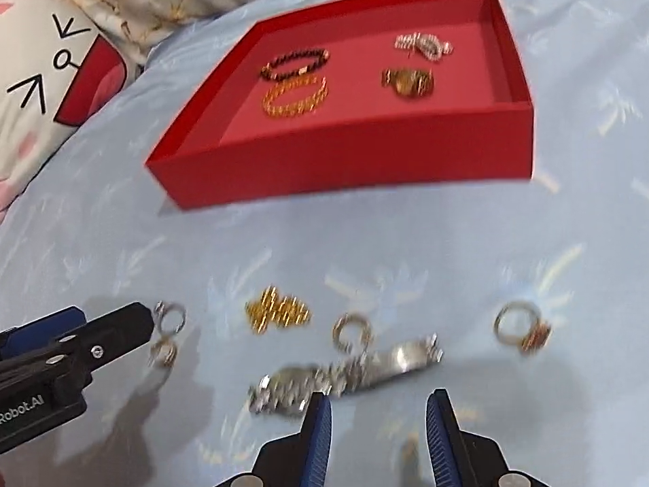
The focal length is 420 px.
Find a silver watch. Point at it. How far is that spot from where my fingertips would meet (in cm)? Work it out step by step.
Where the fingertips would meet: pixel (381, 418), depth ≈ 12.9 cm
Silver watch: pixel (348, 372), depth ≈ 18.0 cm
Forward = object depth - fingertip depth = 18.0 - 12.9 = 5.1 cm
Right of the fingertips ≈ -1.4 cm
Down from the fingertips ≈ -0.6 cm
Total distance = √(forward² + right² + down²) = √(5.1² + (-1.4)² + (-0.6)²) = 5.3 cm
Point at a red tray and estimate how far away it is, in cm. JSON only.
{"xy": [362, 157], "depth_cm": 22.1}
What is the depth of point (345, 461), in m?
0.162
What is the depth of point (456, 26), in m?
0.341
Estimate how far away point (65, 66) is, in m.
0.438
